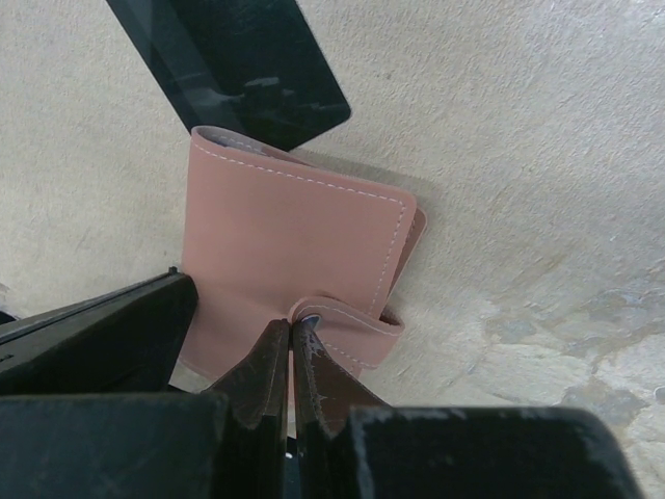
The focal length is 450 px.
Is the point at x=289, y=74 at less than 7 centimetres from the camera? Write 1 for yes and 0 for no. 0
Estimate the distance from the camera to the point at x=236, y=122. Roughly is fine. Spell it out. fifteen centimetres
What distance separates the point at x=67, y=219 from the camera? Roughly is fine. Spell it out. nineteen centimetres
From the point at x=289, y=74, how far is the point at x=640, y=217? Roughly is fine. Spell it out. eleven centimetres
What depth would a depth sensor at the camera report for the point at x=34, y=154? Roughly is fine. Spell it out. seventeen centimetres
